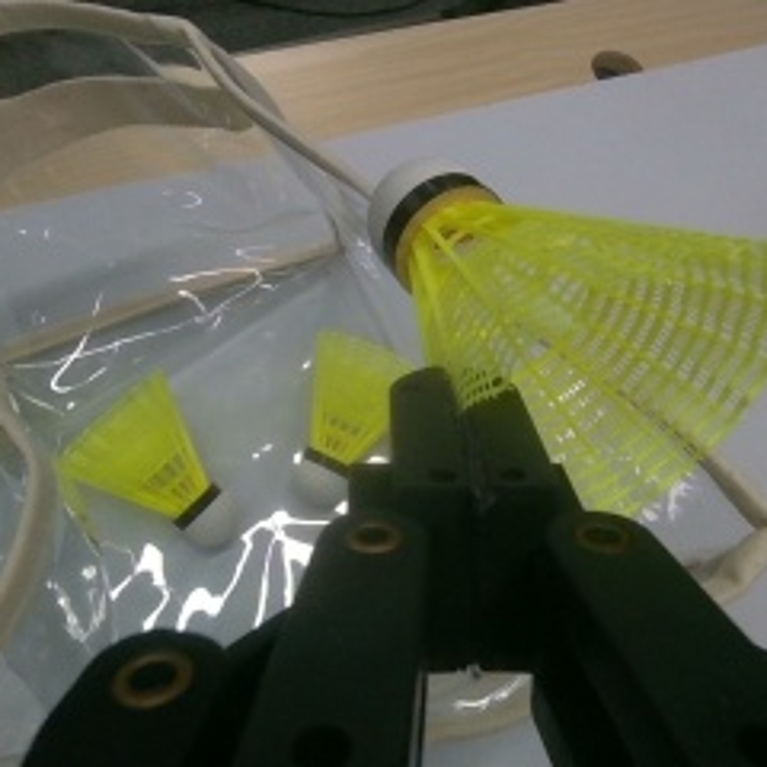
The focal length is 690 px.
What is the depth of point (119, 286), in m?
0.371
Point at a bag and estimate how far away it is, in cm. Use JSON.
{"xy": [68, 222], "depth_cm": 38.1}
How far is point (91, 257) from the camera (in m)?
0.375
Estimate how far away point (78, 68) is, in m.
0.265
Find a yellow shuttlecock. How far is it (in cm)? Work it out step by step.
Location: (132, 455)
Edges: (104, 413), (220, 545)
Apparent size = sqrt((220 - 104)^2 + (545 - 413)^2) = 176 px
True size ≈ 8.1 cm
Distance = focal length * true size / apparent size = 690 * 8.1 / 176 = 31.8 cm
